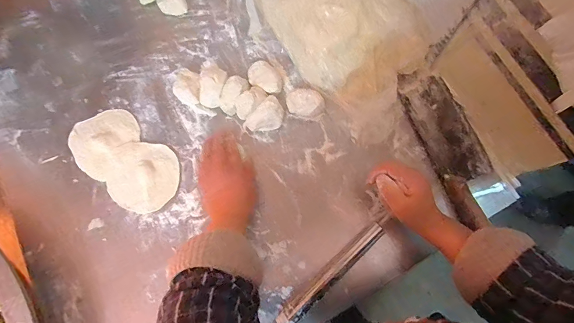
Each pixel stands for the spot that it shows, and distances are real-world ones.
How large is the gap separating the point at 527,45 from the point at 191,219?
0.52 m

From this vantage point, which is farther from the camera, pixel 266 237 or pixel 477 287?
pixel 266 237

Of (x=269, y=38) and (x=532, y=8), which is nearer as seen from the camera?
(x=532, y=8)

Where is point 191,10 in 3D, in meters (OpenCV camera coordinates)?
(-0.179, -0.284, 0.605)

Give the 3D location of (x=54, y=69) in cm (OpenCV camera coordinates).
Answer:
(-40.3, -16.0, 56.9)

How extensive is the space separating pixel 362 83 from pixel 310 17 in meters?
0.13

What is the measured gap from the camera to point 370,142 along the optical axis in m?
0.54

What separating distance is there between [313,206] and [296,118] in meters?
0.15

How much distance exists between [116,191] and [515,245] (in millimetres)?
543

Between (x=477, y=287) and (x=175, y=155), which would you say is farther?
(x=175, y=155)

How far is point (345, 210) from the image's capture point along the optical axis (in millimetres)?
517

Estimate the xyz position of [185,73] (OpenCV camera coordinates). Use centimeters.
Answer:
(-17.1, -14.9, 54.9)

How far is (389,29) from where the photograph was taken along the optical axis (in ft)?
1.65

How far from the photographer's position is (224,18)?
1.960 ft

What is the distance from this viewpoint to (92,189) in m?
0.51

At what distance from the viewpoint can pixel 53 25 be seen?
1.932 feet

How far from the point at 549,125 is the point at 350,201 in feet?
0.96

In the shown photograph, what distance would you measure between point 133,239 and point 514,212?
61.1cm

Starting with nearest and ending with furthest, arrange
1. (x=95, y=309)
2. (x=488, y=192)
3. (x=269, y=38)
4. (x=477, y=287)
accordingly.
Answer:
(x=477, y=287) < (x=95, y=309) < (x=488, y=192) < (x=269, y=38)

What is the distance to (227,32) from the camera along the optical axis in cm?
58.8

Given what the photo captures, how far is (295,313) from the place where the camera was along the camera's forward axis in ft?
1.50

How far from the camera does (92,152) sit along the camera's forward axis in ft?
1.71

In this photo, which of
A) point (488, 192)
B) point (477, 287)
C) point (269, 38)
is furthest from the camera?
point (269, 38)
